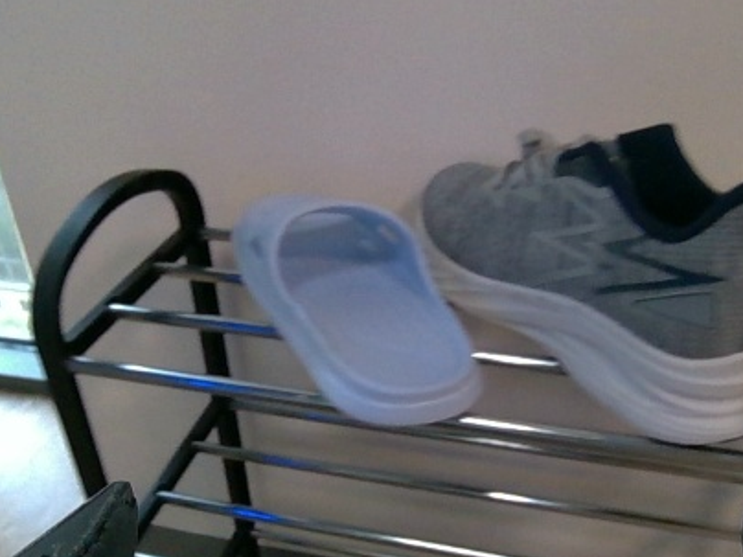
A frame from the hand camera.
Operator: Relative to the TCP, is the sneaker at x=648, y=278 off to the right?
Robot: yep
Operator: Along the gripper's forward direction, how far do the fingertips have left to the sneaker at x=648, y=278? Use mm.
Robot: around 217 millimetres
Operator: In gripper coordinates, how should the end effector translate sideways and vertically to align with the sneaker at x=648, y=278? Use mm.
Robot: right: 108 millimetres, down: 66 millimetres
